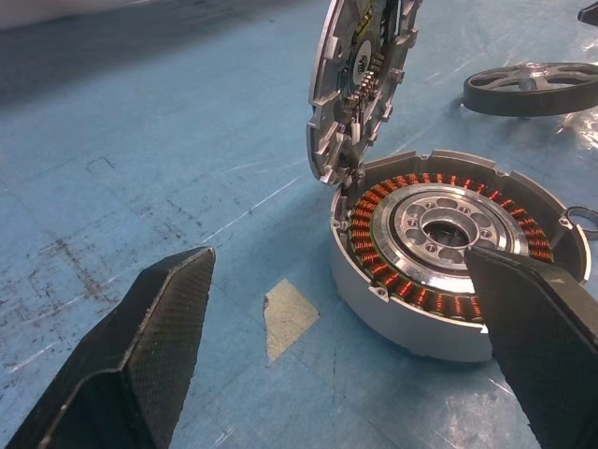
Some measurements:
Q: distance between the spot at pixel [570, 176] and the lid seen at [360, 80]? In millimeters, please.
My estimate is 151 millimeters.
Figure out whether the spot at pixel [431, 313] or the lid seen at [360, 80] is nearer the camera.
That would be the spot at pixel [431, 313].
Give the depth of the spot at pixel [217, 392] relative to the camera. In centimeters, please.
Maybe 12.8 centimeters.
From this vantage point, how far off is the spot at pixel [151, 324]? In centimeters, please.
I'd say 6.7 centimeters.
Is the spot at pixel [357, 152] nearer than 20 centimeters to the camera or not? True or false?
True
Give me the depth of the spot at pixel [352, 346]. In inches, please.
It's roughly 5.5 inches from the lens.
